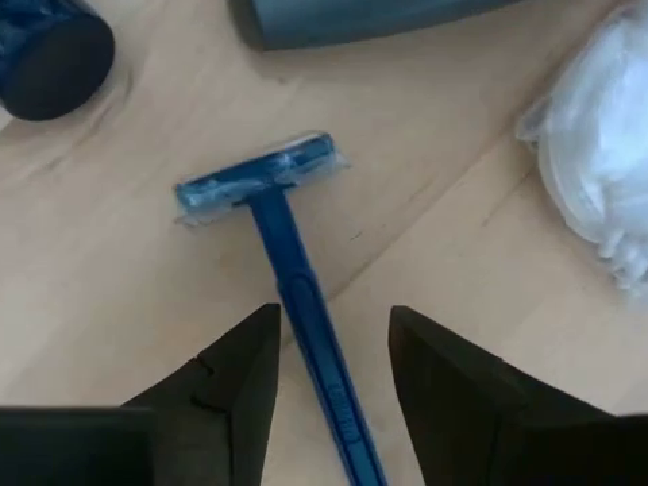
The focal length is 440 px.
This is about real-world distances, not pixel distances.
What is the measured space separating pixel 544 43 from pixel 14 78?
0.451 ft

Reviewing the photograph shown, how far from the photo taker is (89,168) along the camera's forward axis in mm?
111

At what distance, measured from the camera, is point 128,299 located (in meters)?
0.115

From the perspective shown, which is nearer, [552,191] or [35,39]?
[35,39]

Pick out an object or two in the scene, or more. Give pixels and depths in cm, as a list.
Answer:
- white packet (631, 176): 11.5 cm
- black tube (23, 49): 8.2 cm

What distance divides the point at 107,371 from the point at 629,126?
0.492 ft

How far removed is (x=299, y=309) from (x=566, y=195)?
0.080 m

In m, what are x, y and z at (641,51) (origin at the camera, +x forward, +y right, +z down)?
(0.115, 0.081, -0.049)

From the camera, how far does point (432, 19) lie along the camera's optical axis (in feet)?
0.339

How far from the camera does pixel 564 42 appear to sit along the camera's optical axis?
0.433 ft

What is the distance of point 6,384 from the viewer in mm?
111

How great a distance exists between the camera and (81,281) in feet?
0.369

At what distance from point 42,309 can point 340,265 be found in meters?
0.081

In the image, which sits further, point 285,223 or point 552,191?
point 552,191

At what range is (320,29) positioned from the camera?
0.101 metres

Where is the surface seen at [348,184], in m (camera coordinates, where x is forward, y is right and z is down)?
(0.124, 0.007, -0.017)

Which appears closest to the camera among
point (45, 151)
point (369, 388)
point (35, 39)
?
point (35, 39)

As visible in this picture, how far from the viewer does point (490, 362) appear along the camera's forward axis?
75mm
